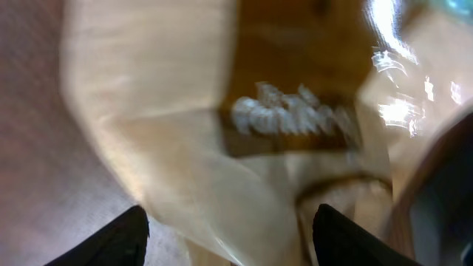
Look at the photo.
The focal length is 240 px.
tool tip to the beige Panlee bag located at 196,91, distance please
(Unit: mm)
It measures 55 mm.
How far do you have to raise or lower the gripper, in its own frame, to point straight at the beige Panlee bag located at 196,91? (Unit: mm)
The gripper should go 42 mm up.
